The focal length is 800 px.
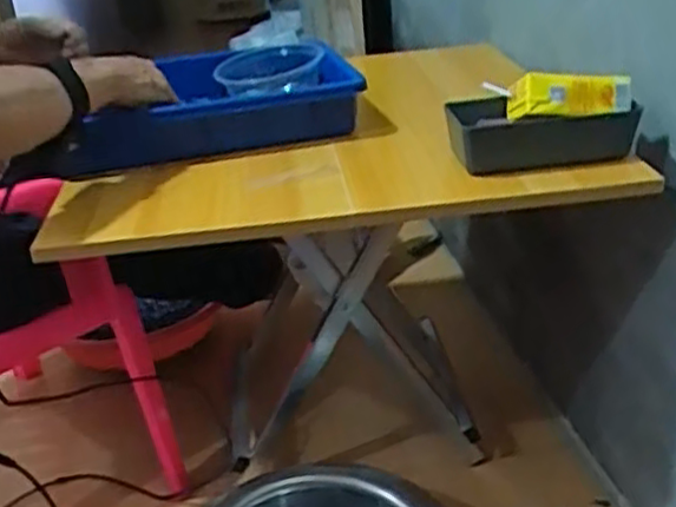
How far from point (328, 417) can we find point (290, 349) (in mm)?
179

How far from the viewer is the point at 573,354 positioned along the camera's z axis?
1220mm

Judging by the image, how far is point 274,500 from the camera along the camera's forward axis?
0.955 meters

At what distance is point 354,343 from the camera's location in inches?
50.87

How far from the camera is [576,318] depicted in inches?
48.24

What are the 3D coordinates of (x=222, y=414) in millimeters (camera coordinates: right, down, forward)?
(-183, 254, 1254)

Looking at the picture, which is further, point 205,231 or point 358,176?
point 358,176

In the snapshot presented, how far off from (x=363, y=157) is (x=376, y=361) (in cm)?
43.0

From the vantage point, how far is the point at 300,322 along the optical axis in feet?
4.175

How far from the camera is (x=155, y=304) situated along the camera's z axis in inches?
57.81

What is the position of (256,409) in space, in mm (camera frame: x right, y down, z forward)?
(-126, 242, 1228)

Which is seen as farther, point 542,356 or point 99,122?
point 542,356

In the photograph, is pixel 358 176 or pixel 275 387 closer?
pixel 358 176

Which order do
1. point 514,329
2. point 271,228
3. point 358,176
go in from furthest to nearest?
point 514,329, point 358,176, point 271,228

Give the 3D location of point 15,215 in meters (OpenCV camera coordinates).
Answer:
(-0.359, -0.043, 0.881)

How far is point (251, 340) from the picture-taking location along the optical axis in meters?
1.400

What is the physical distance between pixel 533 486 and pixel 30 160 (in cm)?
79.9

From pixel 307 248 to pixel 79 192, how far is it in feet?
1.277

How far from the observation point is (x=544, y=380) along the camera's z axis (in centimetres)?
126.3

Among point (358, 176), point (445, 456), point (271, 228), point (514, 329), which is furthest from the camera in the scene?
point (514, 329)

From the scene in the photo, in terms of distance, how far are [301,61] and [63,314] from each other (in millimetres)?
431

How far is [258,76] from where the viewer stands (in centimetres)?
95.9

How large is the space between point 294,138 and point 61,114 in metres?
0.283
